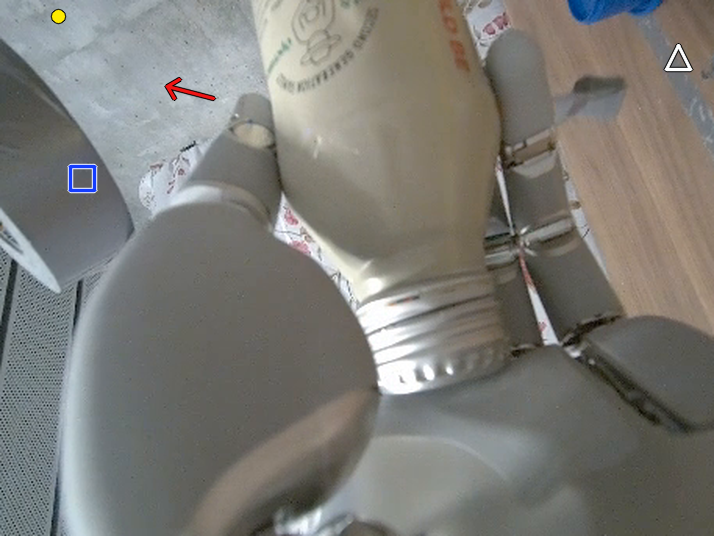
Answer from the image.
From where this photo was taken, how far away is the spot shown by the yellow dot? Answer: 75.0 centimeters
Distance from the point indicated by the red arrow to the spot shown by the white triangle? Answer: 101.5 centimeters
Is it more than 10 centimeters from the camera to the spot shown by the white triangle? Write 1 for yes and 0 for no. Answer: 1
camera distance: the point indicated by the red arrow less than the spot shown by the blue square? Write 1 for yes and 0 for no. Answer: 0
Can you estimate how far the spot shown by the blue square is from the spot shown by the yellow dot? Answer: 82.7 centimeters
